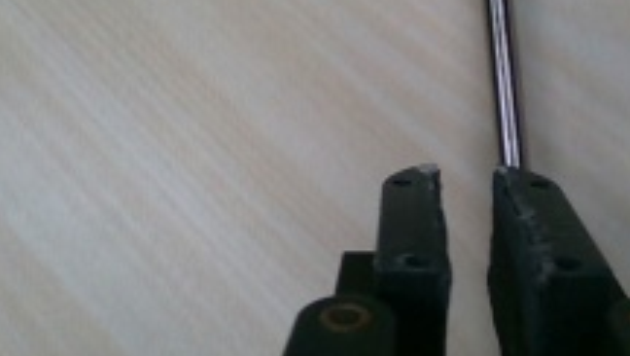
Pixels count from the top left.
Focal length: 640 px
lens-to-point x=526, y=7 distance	138 mm
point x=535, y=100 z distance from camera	136 mm
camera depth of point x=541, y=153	134 mm
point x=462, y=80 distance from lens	140 mm
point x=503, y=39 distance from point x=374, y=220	49 mm
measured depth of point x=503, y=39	133 mm
